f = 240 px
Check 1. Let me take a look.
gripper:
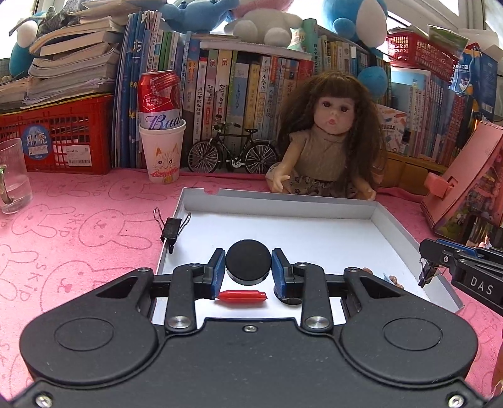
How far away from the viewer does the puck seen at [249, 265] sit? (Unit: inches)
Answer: Approximately 5.9 in
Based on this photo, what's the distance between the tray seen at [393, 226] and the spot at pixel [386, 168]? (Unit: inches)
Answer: Approximately 8.6 in
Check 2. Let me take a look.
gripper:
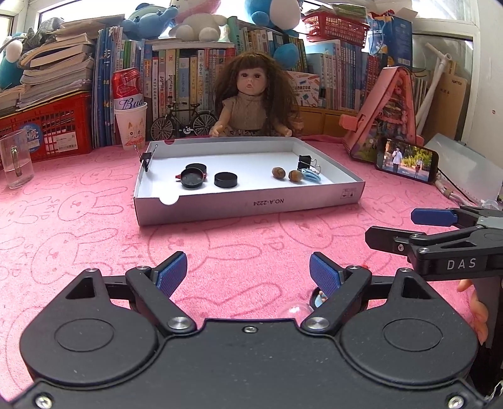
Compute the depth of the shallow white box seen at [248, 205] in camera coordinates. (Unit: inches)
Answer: Approximately 10.3 in
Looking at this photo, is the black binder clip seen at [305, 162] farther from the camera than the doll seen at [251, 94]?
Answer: No
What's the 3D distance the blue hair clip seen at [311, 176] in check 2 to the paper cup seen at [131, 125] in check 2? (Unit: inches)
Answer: Approximately 14.9 in
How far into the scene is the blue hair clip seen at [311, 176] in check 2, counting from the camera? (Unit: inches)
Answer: Approximately 14.8 in
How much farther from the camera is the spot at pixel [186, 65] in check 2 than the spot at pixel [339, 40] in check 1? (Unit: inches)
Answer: 4.6 in
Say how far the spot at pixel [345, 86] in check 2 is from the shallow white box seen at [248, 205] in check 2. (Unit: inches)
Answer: Approximately 24.1 in
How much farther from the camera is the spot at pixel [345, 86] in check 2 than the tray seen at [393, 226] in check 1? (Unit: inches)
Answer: 13.6 in
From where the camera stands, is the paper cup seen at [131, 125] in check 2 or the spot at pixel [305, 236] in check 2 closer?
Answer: The spot at pixel [305, 236] in check 2
